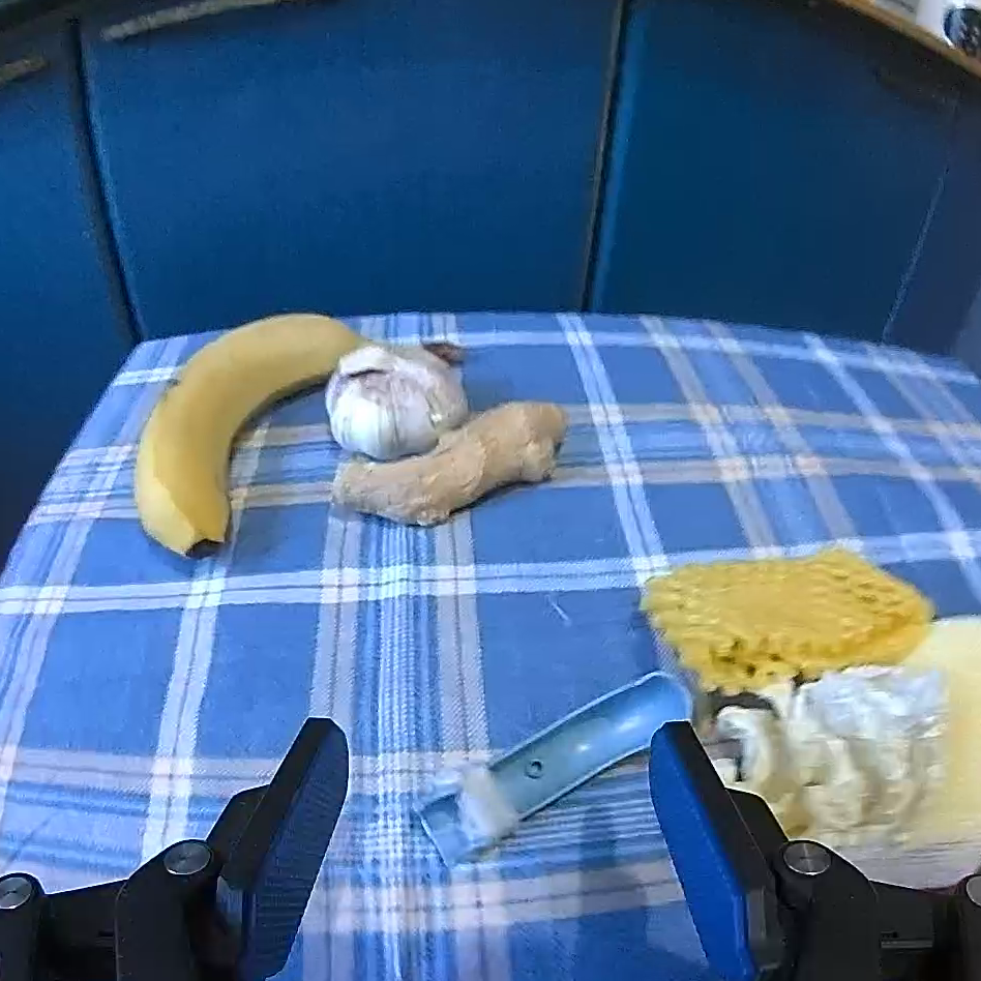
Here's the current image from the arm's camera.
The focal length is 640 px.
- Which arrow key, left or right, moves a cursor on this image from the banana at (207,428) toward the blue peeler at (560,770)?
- Right
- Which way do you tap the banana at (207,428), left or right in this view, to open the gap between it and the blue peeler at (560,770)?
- Left
